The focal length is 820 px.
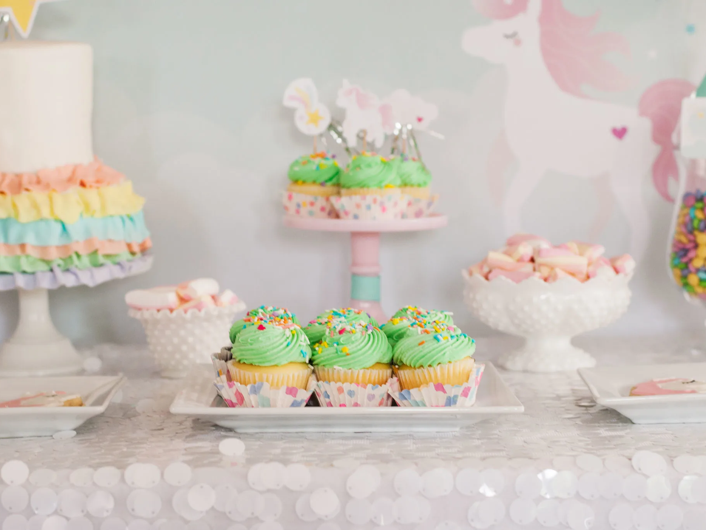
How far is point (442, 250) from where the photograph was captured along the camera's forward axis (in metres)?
1.41

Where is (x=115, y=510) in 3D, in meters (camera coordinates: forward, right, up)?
(0.75, -0.22, -0.23)

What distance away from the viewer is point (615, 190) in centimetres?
139

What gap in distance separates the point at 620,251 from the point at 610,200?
0.09 metres

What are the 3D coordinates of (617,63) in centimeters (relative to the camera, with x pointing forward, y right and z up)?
(136, 44, 34)

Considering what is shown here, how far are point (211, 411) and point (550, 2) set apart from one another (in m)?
0.92

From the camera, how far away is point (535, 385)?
1076 mm

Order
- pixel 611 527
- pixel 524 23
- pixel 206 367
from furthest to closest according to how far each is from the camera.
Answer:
1. pixel 524 23
2. pixel 206 367
3. pixel 611 527

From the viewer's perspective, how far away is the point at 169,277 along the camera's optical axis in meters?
1.41

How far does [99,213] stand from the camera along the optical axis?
1144mm

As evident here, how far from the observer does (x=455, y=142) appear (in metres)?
1.38

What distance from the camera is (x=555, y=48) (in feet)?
4.47

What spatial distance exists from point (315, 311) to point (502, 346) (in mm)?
328

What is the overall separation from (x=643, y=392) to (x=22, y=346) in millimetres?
856

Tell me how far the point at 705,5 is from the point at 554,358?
665 millimetres

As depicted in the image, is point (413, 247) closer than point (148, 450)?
No

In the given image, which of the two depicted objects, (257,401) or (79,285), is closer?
(257,401)

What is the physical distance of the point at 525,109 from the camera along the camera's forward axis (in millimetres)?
1373

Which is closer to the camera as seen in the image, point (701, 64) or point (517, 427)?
point (517, 427)

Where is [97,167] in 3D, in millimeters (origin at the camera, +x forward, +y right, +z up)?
(1192, -373, 141)

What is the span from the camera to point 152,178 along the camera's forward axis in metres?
1.39

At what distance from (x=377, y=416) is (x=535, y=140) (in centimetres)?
71

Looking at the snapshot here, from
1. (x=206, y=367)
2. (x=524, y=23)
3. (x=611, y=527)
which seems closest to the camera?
(x=611, y=527)
